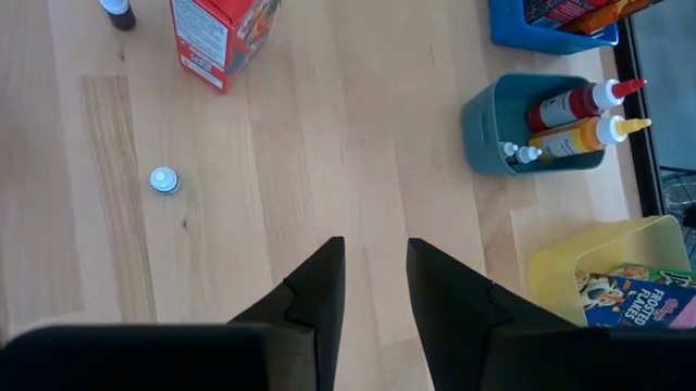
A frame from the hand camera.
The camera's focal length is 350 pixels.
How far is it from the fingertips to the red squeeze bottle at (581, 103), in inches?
roughly 14 inches
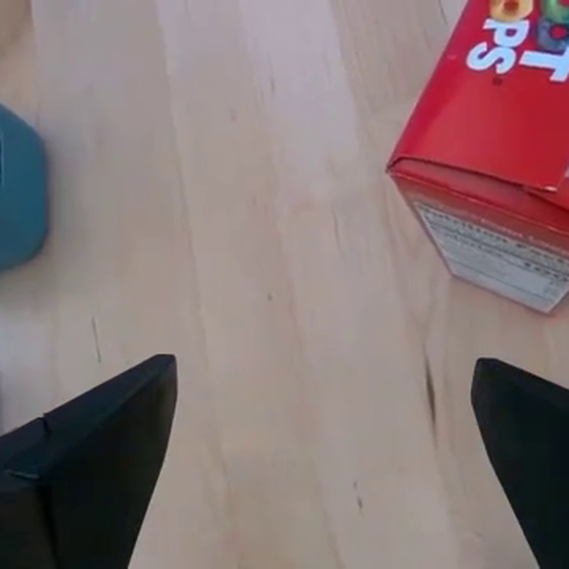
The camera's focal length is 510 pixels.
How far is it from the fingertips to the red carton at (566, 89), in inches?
roughly 3 inches
